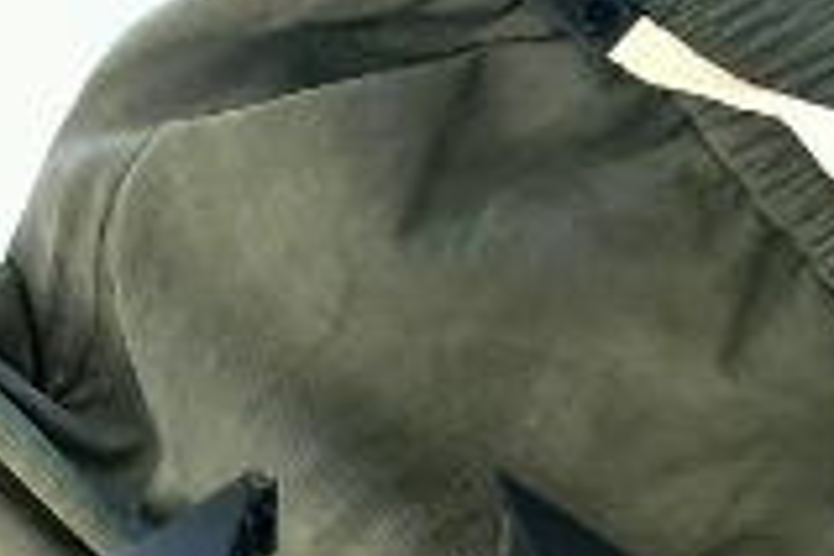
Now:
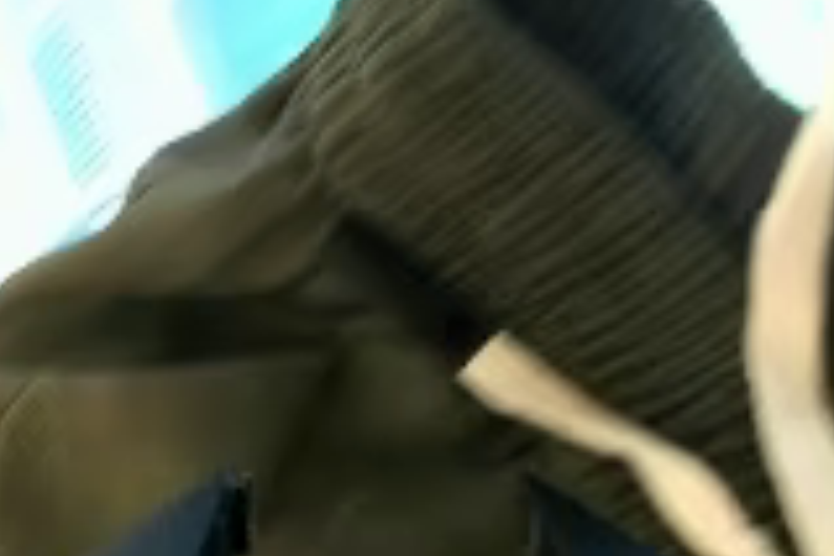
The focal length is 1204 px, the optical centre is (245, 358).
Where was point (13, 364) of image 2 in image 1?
[130, 123]
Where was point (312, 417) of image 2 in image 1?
[449, 128]
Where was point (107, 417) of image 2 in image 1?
[237, 156]
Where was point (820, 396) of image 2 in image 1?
out of view
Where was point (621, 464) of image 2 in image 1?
[774, 134]
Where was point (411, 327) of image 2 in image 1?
[554, 22]
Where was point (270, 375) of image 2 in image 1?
[406, 89]
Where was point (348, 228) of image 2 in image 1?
out of view
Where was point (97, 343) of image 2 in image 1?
[217, 89]
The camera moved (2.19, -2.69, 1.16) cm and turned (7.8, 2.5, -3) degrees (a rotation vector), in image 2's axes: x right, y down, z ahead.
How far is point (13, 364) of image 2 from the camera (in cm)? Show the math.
Same point in image 1: (130, 123)
Lens distortion: small
Corrected for the turn = (130, 123) rotated by (-7.8, -2.5, 3) degrees = (87, 282)
Shift in y = 282 - 364 = -82 px
Pixels from centre = 282 - 358 = -76 px
Depth = (focal length * move down - pixels from centre * move ahead) / shift = (1204 * (-2.69) - (-76) * 1.16) / (-82) = (-3238.76 - (-88.16)) / (-82) = -3150.6 / (-82) = 38.4 cm
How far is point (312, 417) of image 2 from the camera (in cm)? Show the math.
Same point in image 1: (449, 128)
Lens distortion: small
Corrected for the turn = (449, 128) rotated by (-7.8, -2.5, 3) degrees = (400, 305)
Shift in y = 305 - 417 = -112 px
Pixels from centre = 305 - 358 = -53 px
Depth = (focal length * move down - pixels from centre * move ahead) / shift = (1204 * (-2.69) - (-53) * 1.16) / (-112) = (-3238.76 - (-61.48)) / (-112) = -3177.28 / (-112) = 28.4 cm
